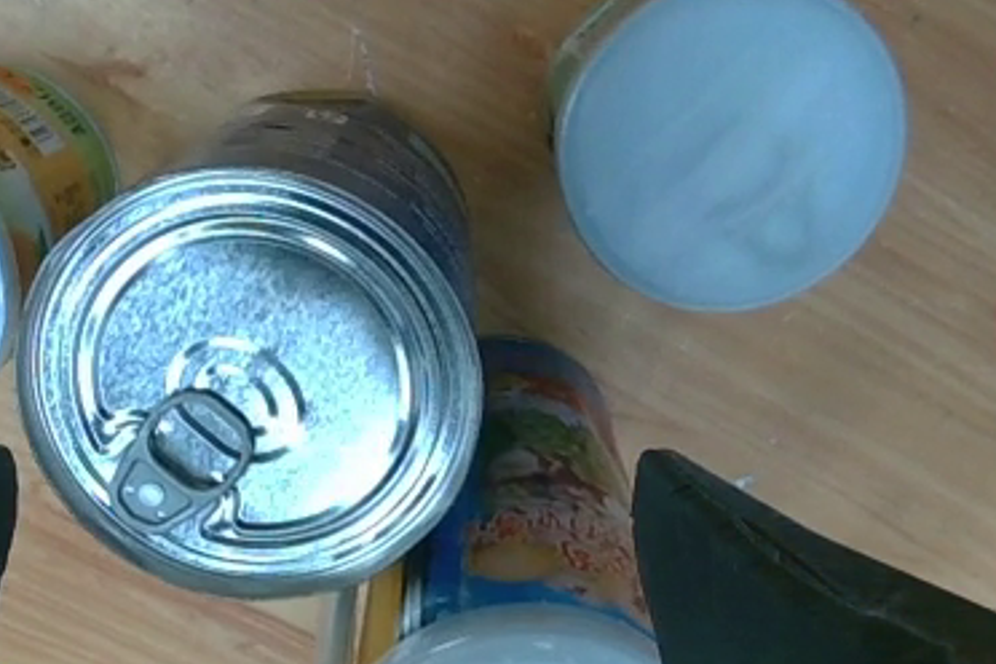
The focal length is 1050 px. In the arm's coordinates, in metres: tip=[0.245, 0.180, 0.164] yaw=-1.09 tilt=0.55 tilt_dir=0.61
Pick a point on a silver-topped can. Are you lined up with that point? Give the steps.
Silver-topped can: pixel (250, 357)
Where the gripper would land: (346, 378)
Gap right in the image ≈ -0.018 m
Gap up in the image ≈ 0.003 m
Image right, in the arm's axes = (cos(yaw), sin(yaw)) = (cos(-1.09), sin(-1.09)) = (0.462, -0.887)
Image up, in the arm's axes = (-sin(yaw), cos(yaw)) = (0.887, 0.462)
Move = gap right * image right + gap up * image up = -0.018 * (0.462, -0.887) + 0.003 * (0.887, 0.462) = (-0.006, 0.017) m
New position = tip + move = (0.245, 0.180) + (-0.006, 0.017) = (0.239, 0.197) m
Distance to move = sqrt((-0.006)^2 + 0.017^2) = 0.018 m
Lined up (within 0.02 m)? 0.018 < 0.02, so yes
